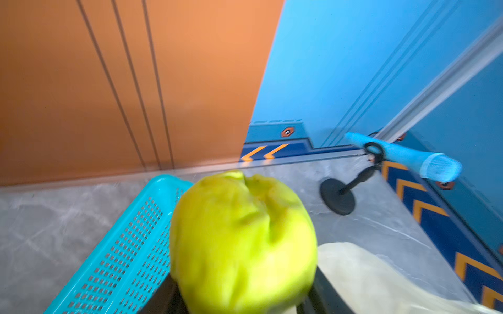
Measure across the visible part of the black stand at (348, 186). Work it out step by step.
True span ≈ 20.4 cm
Opposite edges: (327, 205), (383, 156)
Span in the image = sqrt((383 - 327)^2 + (205 - 156)^2) = 74 px
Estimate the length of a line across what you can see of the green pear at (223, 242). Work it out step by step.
True span ≈ 5.5 cm
Opposite edges: (169, 242), (316, 242)
Span in the image = 316 - 169 = 147 px
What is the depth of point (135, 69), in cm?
28.9
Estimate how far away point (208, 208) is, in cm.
6.6
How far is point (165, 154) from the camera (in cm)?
46.1
